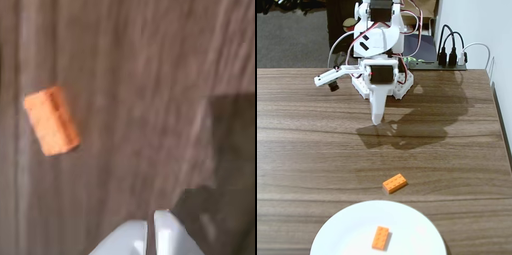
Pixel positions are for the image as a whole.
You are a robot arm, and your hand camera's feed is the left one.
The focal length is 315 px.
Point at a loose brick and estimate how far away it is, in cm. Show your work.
Position in the image: (50, 121)
Endpoints: (40, 90), (63, 153)
Size in pixels = √((63 - 40)² + (153 - 90)²) = 67 px
Actual size ≈ 3.5 cm
Distance from the camera = focal length × actual size / size in pixels = 315 × 3.5 / 67 = 16.5 cm
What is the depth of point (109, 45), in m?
0.14
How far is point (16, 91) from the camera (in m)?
0.19
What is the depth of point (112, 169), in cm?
16.6
